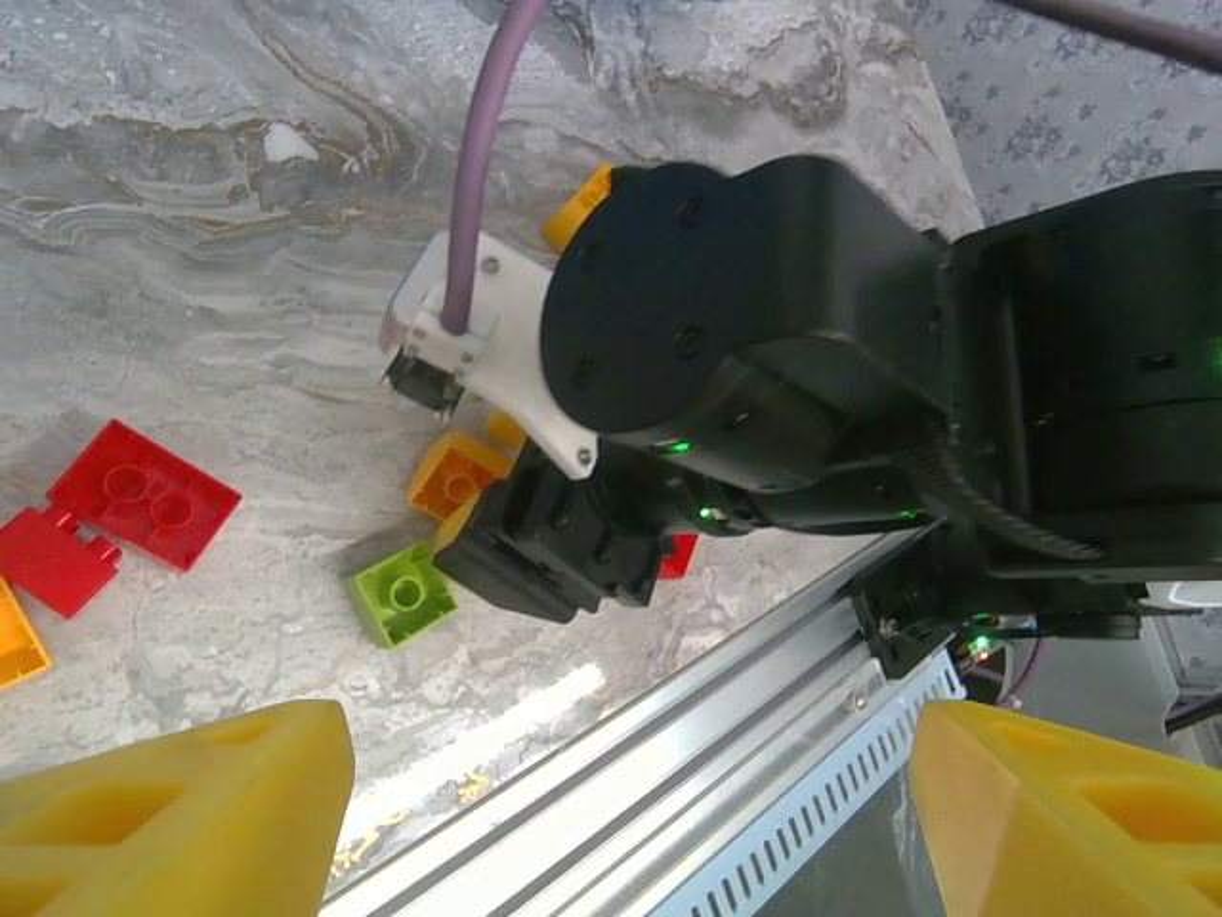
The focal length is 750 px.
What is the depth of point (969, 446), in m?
0.16
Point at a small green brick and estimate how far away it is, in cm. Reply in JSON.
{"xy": [401, 597], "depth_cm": 29.5}
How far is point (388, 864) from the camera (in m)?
0.29
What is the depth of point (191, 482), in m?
0.26
